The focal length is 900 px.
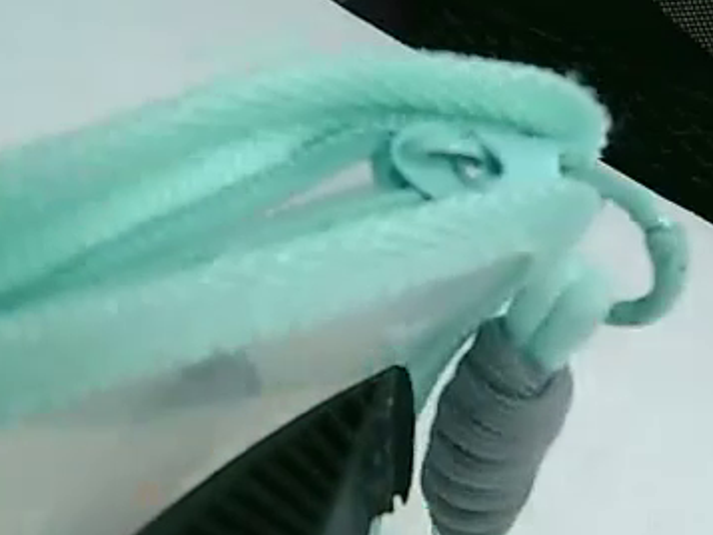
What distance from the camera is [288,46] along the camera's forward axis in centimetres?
42.6

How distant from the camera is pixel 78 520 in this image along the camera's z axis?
27.2 centimetres

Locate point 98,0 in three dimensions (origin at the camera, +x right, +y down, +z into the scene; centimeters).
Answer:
(-11.4, -11.9, 41.7)

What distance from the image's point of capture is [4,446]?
0.922ft

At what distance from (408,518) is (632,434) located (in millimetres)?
95

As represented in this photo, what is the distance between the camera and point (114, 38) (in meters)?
0.403

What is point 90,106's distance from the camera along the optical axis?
375 millimetres

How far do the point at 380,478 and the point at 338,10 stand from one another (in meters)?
0.364

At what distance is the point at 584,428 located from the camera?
1.066 ft

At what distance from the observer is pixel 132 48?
1.316 feet

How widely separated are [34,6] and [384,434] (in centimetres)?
34.2

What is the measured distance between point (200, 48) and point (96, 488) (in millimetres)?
210

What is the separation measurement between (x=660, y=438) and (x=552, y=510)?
0.189 ft

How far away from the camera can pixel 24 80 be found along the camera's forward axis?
376 mm

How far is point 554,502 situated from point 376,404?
197 millimetres

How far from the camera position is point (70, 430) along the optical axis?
0.288m

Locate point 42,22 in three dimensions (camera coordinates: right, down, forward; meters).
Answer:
(-0.132, -0.104, 0.399)

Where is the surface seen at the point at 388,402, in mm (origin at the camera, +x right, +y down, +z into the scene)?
(5, 19, 128)
